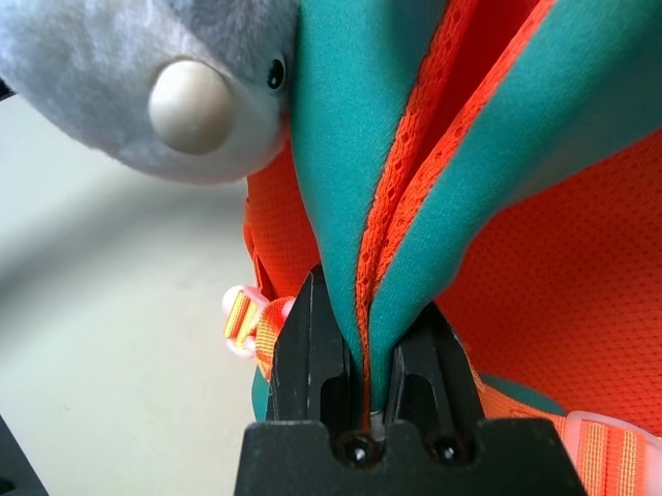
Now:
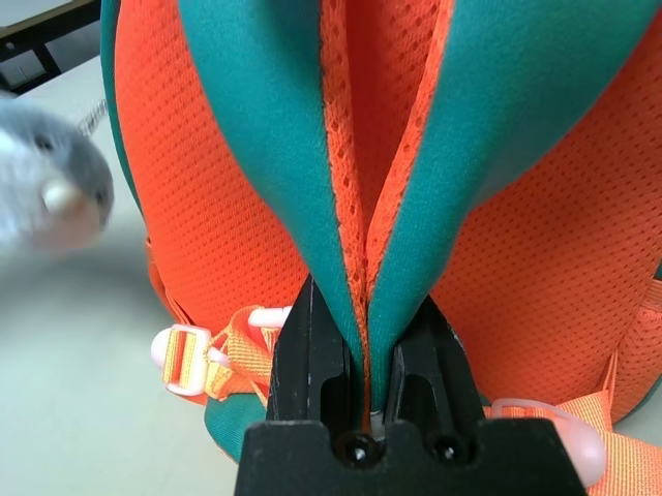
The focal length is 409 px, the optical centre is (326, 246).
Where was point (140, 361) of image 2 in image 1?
[220, 315]
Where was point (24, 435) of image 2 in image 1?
[115, 365]
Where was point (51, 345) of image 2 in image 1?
[141, 287]
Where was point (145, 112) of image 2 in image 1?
hidden
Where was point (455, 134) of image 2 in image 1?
moved
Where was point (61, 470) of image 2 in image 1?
[144, 403]
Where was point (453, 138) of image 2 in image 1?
moved
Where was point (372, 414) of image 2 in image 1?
moved
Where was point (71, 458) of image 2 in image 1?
[153, 394]
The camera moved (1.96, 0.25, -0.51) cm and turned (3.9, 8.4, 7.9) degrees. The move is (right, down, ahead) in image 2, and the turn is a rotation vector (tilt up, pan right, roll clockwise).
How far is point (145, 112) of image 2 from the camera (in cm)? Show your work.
Same point in image 1: hidden, so can't triangulate
Depth: about 13.0 cm
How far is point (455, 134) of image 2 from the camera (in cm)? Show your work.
Same point in image 1: it moved, so can't triangulate
Depth: about 7.6 cm
